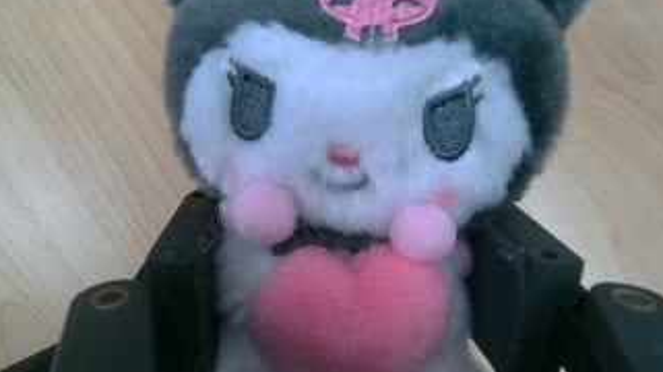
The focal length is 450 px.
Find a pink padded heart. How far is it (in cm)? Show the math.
Position in the image: (348, 319)
Edges: (265, 283), (431, 354)
Size in pixels = sqrt((431 - 265)^2 + (354 - 283)^2) = 181 px
True size ≈ 2.8 cm
Distance = focal length * true size / size in pixels = 450 * 2.8 / 181 = 7.0 cm
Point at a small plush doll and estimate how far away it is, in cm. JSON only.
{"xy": [366, 81], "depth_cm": 6.8}
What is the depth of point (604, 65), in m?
0.192
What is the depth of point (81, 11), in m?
0.211
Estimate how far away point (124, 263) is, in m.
0.200
